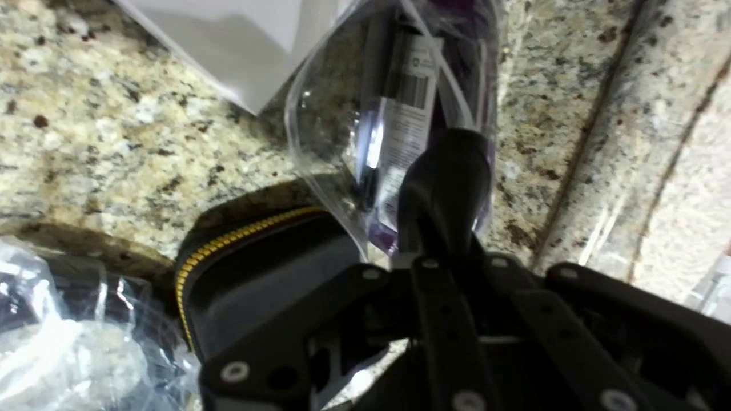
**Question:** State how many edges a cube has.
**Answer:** Twelve edges

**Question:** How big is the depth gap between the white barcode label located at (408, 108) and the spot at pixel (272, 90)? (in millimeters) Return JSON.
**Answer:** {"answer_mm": 76}

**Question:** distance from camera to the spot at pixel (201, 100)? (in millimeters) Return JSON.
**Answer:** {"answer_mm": 207}

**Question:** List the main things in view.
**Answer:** A black gripper, a black zippered case, a clear package with a barcode label, a crinkled clear plastic bag and a white sheet lie on or over a speckled stone surface.

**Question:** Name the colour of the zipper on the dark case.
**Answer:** Yellow

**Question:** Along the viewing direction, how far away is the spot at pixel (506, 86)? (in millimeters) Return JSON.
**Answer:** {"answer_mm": 337}

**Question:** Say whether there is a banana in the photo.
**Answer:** No, there is no banana in the photo.

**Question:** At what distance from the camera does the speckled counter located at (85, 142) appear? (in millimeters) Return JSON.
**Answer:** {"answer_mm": 186}

